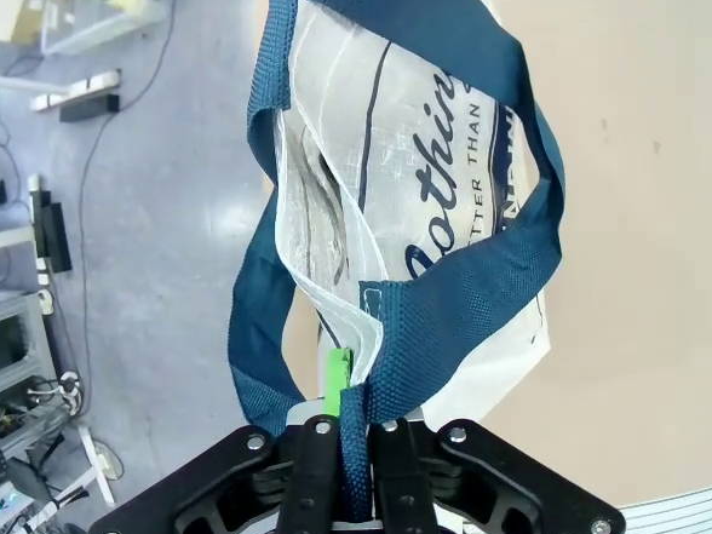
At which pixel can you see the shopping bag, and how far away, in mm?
(383, 161), 159 mm

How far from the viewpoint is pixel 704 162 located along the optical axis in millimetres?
319

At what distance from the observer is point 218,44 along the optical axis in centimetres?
124.5

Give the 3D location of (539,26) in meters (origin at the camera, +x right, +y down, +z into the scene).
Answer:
(0.165, -0.216, 0.328)

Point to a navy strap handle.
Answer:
(480, 294)

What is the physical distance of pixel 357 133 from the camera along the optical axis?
0.150 metres

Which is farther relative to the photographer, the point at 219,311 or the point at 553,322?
the point at 219,311

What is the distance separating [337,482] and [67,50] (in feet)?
6.086

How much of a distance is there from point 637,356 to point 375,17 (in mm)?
396

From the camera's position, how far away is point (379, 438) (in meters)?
0.109

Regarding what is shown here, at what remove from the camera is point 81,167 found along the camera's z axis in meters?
1.432

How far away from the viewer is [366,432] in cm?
11.2

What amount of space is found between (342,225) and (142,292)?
154.7cm

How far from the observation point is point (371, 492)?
0.100 m

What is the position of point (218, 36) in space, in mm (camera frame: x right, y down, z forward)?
(-440, -748, 1240)

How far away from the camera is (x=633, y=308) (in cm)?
36.1

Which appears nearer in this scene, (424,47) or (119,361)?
(424,47)

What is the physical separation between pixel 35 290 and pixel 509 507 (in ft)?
6.923
